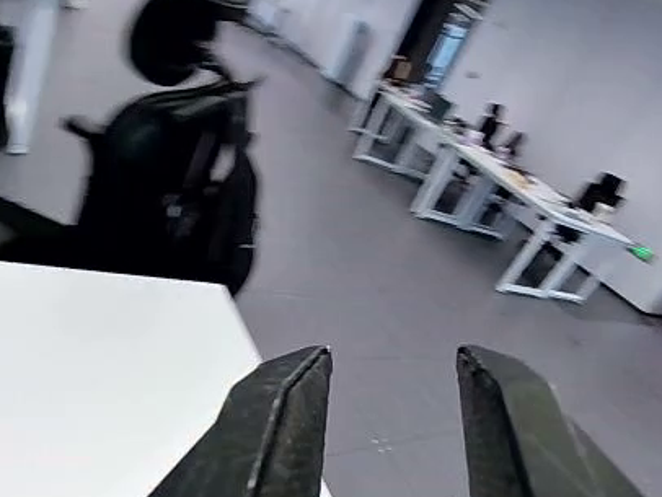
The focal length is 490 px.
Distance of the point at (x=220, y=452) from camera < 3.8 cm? no
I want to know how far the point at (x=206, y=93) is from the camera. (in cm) 91.9 cm
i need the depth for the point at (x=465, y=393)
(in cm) 8.2 cm
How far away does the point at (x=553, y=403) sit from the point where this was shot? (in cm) 6.5 cm
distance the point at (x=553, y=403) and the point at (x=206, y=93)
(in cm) 92.6 cm
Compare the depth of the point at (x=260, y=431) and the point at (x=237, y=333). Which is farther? the point at (x=237, y=333)
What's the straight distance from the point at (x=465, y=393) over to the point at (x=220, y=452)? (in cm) 4.2 cm
